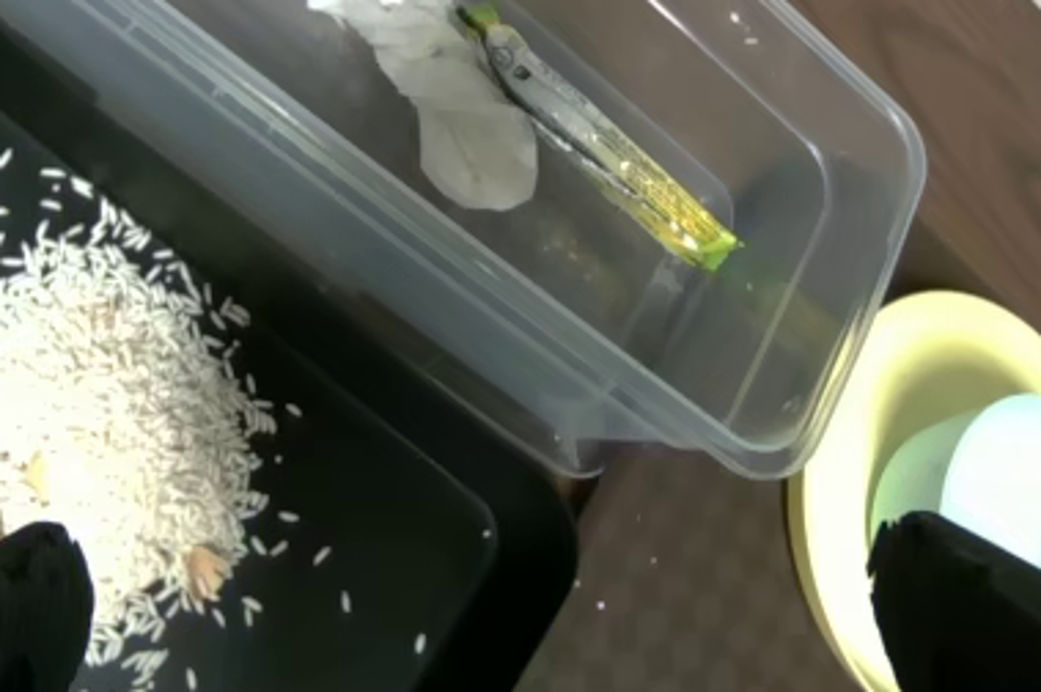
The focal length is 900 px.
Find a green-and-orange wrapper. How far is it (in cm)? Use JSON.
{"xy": [605, 168], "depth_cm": 31.4}
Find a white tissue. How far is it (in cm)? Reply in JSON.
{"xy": [424, 70], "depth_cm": 29.8}
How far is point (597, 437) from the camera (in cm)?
31.9
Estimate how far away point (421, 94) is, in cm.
29.8
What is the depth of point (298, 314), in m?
0.290
